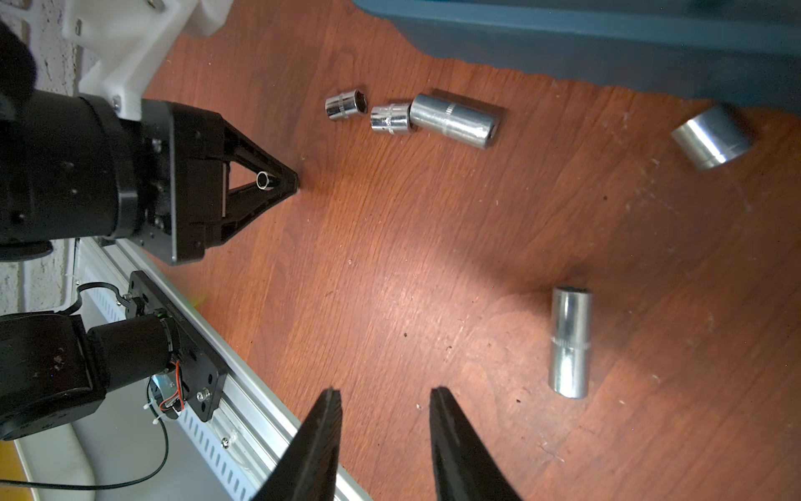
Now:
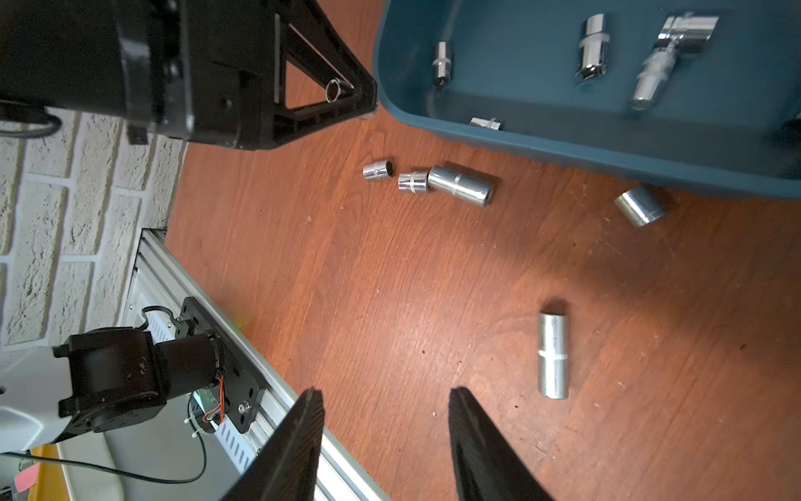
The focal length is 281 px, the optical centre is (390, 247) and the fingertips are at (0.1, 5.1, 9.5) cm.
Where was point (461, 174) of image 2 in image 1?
[454, 104]
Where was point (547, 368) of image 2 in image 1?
[561, 359]
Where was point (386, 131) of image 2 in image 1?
[355, 51]
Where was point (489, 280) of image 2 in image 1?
[488, 247]
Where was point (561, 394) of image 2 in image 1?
[578, 392]
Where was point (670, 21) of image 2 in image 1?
out of view
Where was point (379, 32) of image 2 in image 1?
out of view
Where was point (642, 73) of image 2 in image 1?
out of view
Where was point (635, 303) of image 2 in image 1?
[685, 275]
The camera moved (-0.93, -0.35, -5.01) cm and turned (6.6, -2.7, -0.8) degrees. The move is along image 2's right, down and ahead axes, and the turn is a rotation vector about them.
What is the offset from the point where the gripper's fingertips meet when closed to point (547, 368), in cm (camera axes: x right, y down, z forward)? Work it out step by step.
In image 1: (561, 359)
Lens distortion: small
Corrected for the turn = (561, 359) rotated by (-6.6, 2.7, 0.8) degrees = (588, 406)
Parallax in x = 588 - 547 = 41 px
Pixels from centre = 588 - 390 = 198 px
Depth = (focal length * move right - pixels from centre * move ahead) / parallax = (281 * (-0.93) - 198 * (-5.01)) / 41 = (-261.33 - (-991.98)) / 41 = 730.65 / 41 = 17.8 cm
Right of the camera ~ 10.0 cm
Down from the camera ~ 7.1 cm
From the fingertips = (right, down, depth) - fingertips = (10.0, 7.1, 17.8) - (0.1, 5.1, 9.5) = (9.9, 2.0, 8.3) cm
If I closed now, would that point be between the fingertips? no
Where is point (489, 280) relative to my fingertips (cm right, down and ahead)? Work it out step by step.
In image 1: (488, 247)
Lens distortion: small
Corrected for the turn = (488, 247) rotated by (-6.6, 2.7, 0.8) degrees = (504, 281)
Parallax in x = 504 - 489 = 15 px
Pixels from centre = 504 - 390 = 114 px
Depth = (focal length * move right - pixels from centre * move ahead) / parallax = (281 * (-0.93) - 114 * (-5.01)) / 15 = (-261.33 - (-571.14)) / 15 = 309.81 / 15 = 20.7 cm
Right of the camera ~ 7.3 cm
Down from the camera ~ 2.2 cm
From the fingertips = (right, down, depth) - fingertips = (7.3, 2.2, 20.7) - (0.1, 5.1, 9.5) = (7.2, -2.9, 11.2) cm
If I closed now, would that point be between the fingertips? no
